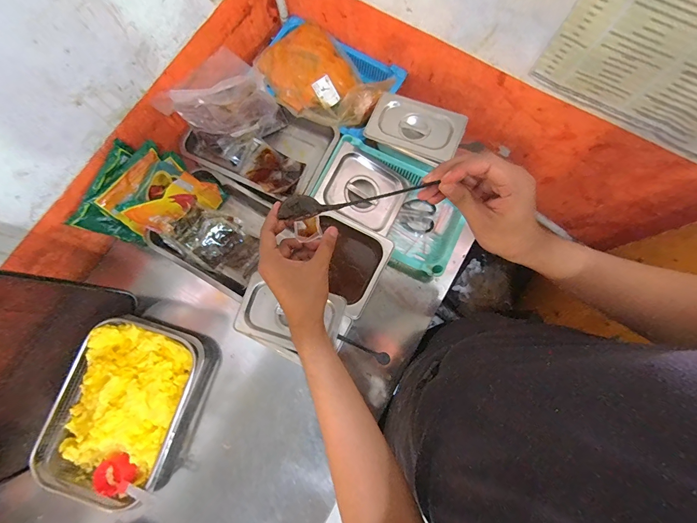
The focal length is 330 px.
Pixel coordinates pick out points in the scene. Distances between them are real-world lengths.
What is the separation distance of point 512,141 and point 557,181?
15.0 centimetres

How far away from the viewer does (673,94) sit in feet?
1.629

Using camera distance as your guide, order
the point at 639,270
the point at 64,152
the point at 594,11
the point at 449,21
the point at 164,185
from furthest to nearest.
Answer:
1. the point at 164,185
2. the point at 449,21
3. the point at 64,152
4. the point at 594,11
5. the point at 639,270

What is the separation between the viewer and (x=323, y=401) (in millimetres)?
370

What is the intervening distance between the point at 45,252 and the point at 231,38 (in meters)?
0.559

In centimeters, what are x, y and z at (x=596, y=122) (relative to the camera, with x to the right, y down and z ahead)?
(45.2, -25.3, 59.9)

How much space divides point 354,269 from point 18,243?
1.804 feet

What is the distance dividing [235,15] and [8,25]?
0.408 metres

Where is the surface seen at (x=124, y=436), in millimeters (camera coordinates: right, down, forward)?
(-376, 294, 549)

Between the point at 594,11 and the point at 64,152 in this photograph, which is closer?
the point at 594,11

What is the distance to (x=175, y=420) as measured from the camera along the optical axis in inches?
22.54

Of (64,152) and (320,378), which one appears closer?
(320,378)

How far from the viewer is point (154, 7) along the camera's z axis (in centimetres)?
53.0

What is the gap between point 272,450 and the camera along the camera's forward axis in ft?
1.976

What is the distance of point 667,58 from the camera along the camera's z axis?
1.519 feet

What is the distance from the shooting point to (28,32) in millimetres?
414

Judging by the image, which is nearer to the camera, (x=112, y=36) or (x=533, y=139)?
(x=112, y=36)

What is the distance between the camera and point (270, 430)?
607 mm

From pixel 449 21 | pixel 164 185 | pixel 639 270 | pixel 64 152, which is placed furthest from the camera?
pixel 164 185

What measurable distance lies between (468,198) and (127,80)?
0.594 m

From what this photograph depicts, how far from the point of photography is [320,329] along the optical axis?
0.391 meters

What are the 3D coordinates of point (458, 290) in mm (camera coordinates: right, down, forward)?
(405, 109, 1208)

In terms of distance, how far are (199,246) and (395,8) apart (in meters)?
0.591
